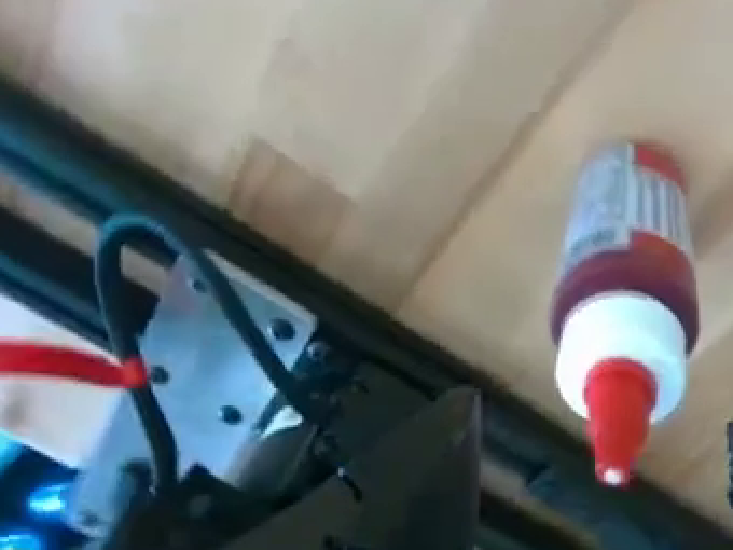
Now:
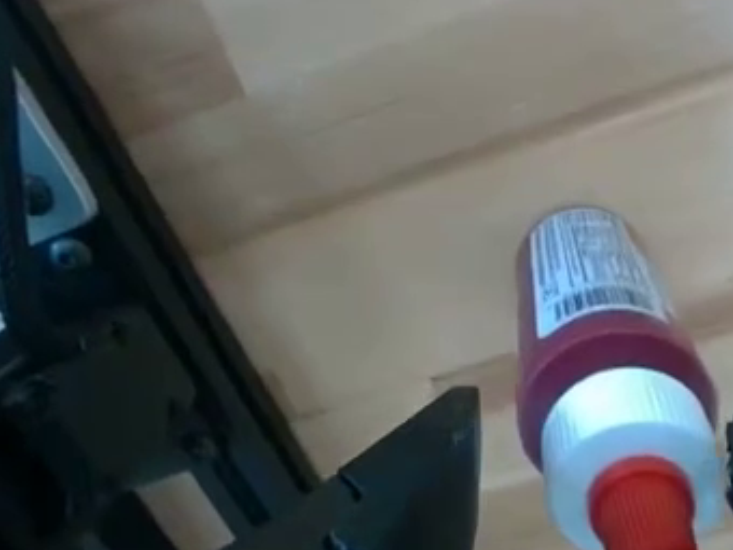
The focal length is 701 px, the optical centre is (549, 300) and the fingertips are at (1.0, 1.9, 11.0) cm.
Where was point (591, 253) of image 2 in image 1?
[592, 200]
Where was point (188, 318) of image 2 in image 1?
[404, 355]
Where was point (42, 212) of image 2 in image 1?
[291, 337]
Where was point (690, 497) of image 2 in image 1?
[653, 391]
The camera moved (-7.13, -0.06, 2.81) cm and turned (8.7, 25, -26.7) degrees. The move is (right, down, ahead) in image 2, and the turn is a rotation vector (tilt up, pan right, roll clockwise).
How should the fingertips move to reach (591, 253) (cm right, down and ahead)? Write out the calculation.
Same point in image 1: (592, 200)
Lens distortion: small
Without the rotation = (592, 200) rotated by (-8.7, -25, 26.7) degrees = (304, 260)
Parallax in x = 304 - 591 = -287 px
Pixels from centre = 304 - 549 = -245 px
Depth = (focal length × move right - pixels from centre × move ahead) / parallax = (701 × (-7.13) - (-245) × 2.81) / (-287) = (-4998.13 - (-688.45)) / (-287) = -4309.68 / (-287) = 15.0 cm
Right of the camera = (x - centre x) × depth / focal length = (591 - 549) × 15.0 / 701 = 0.9 cm
Down from the camera = (y - centre y) × depth / focal length = (253 - 300) × 15.0 / 701 = -1.0 cm
From the fingertips = (right, down, depth) - fingertips = (0.9, -1.0, 15.0) - (1.0, 1.9, 11.0) = (-0.1, -2.9, 4.0) cm
Is that point where the fingertips would close? no
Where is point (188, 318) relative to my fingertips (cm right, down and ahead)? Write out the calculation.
Same point in image 1: (404, 355)
Lens distortion: small
Without the rotation = (404, 355) rotated by (-8.7, -25, 26.7) degrees = (-9, 314)
Parallax in x = -9 - 188 = -197 px
Pixels from centre = -9 - 549 = -558 px
Depth = (focal length × move right - pixels from centre × move ahead) / parallax = (701 × (-7.13) - (-558) × 2.81) / (-197) = (-4998.13 - (-1567.98)) / (-197) = -3430.15 / (-197) = 17.4 cm
Right of the camera = (x - centre x) × depth / focal length = (188 - 549) × 17.4 / 701 = -9.0 cm
Down from the camera = (y - centre y) × depth / focal length = (318 - 300) × 17.4 / 701 = 0.4 cm
From the fingertips = (right, down, depth) - fingertips = (-9.0, 0.4, 17.4) - (1.0, 1.9, 11.0) = (-10.0, -1.5, 6.4) cm
Is that point where the fingertips would close? no
